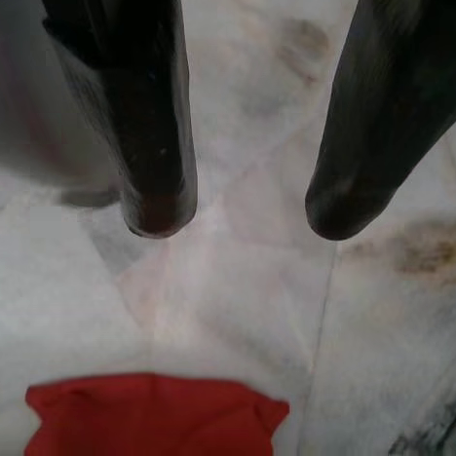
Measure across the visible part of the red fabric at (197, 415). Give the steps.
True span ≈ 35.8 cm
Edge pixels: (39, 415), (285, 415)
Span in pixels = 285 - 39 = 246 px
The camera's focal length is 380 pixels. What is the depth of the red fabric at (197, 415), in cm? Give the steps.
Depth = focal length × true span / span in pixels = 380 × 35.8 / 246 = 55.3 cm
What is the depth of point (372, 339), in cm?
63.1
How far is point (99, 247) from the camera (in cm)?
59.1
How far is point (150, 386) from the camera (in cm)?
55.9
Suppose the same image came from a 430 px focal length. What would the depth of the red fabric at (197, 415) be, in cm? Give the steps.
Depth = focal length × true span / span in pixels = 430 × 35.8 / 246 = 62.6 cm
